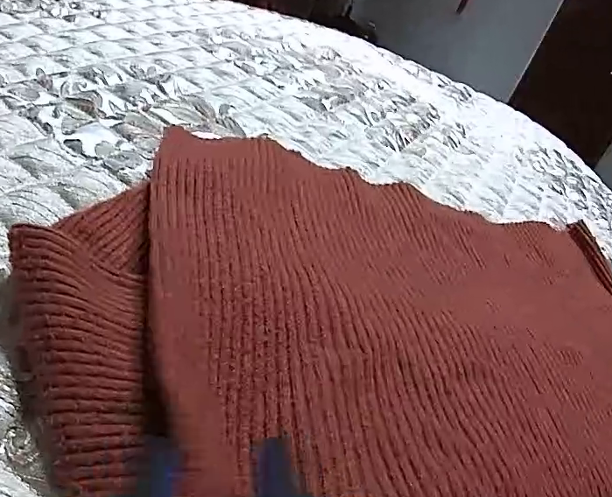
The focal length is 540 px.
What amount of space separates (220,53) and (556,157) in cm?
43.3

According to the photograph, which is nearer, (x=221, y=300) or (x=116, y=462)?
(x=116, y=462)

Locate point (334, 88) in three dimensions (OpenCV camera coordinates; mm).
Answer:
(26, -131, 430)

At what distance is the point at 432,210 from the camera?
289 millimetres

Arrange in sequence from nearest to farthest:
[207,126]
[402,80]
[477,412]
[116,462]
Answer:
[116,462], [477,412], [207,126], [402,80]

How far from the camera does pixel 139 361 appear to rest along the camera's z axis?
142 millimetres

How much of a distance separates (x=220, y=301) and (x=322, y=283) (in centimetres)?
4.2

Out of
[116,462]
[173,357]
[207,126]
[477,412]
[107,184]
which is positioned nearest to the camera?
[116,462]

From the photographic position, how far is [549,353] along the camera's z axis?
215mm

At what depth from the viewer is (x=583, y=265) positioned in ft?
1.095

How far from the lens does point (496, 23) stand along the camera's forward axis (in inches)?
93.28

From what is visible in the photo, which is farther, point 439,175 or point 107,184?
point 439,175

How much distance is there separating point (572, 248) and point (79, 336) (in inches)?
12.91

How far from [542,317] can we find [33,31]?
1.187 feet

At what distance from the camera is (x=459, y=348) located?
0.626 ft

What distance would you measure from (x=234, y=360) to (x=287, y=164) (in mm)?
128

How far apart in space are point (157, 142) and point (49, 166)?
63mm

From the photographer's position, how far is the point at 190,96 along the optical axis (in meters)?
0.318

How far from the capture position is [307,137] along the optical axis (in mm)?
337

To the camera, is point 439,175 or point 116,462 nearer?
point 116,462

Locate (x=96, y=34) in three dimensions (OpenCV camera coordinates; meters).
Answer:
(-0.145, -0.161, 0.351)

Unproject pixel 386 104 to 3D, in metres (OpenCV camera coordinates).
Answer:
(0.072, -0.125, 0.456)

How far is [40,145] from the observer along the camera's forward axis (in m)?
0.226
